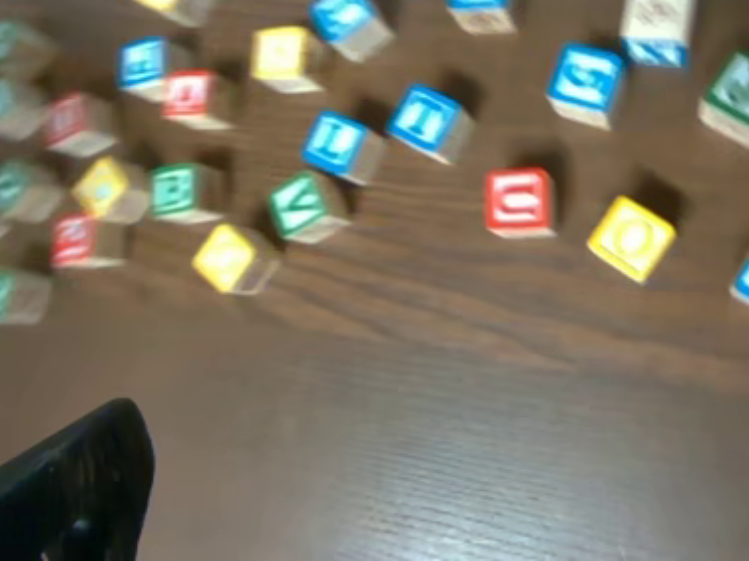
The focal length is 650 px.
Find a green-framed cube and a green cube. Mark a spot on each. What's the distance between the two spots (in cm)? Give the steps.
Green-framed cube: pixel (190, 193), depth ≈ 38.3 cm
Green cube: pixel (309, 211), depth ≈ 35.6 cm
Difference in the image plane ≈ 7.8 cm
Depth difference = 38.3 − 35.6 = 2.7 cm
Straight-line distance = √(difference in the image plane² + depth difference²) = √(7.8² + 2.7²) = 8.3 cm
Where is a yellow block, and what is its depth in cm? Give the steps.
Position in the image: (632, 235)
Opposite edges: (602, 218), (660, 258)
Apparent span = √((660 − 602)² + (258 − 218)²) = 70 px
Physical span ≈ 3.2 cm
Depth = focal length × physical span / apparent span = 650 × 3.2 / 70 = 29.7 cm
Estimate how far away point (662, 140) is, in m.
0.336
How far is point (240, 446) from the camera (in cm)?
37.7
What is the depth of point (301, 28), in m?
0.381
